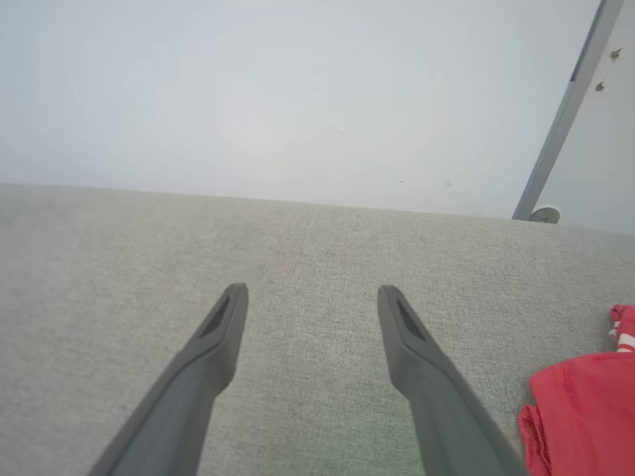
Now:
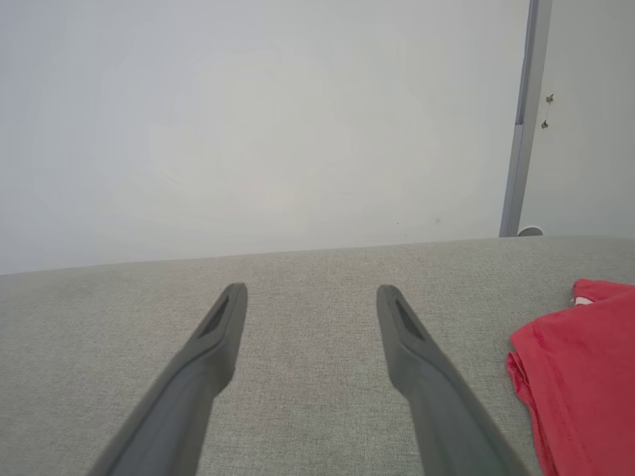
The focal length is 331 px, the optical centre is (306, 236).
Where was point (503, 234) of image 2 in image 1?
[519, 214]
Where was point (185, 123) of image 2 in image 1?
[151, 14]
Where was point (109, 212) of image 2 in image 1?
[58, 119]
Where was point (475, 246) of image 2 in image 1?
[493, 230]
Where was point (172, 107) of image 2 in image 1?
out of view
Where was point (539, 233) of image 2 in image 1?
[556, 216]
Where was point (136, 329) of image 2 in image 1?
[49, 286]
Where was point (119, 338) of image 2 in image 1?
[24, 296]
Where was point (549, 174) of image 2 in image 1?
[588, 149]
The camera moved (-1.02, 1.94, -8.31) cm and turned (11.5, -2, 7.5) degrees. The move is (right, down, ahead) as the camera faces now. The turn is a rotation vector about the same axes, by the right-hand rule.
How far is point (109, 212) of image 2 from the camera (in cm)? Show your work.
Same point in image 1: (58, 119)
Lens distortion: too large to triangulate
Estimated depth ~ 63.7 cm
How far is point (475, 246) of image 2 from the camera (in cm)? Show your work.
Same point in image 1: (493, 230)
Lens distortion: small
With the camera's turn undone = (493, 230) rotated by (-11.5, 2, -7.5) degrees = (512, 271)
Parallax in x = 512 - 475 = 37 px
Pixels from centre = 512 - 306 = 206 px
Depth = (focal length * move right - pixels from centre * move ahead) / parallax = (331 * (-1.02) - 206 * (-8.31)) / 37 = (-337.62 - (-1711.86)) / 37 = 1374.24 / 37 = 37.1 cm
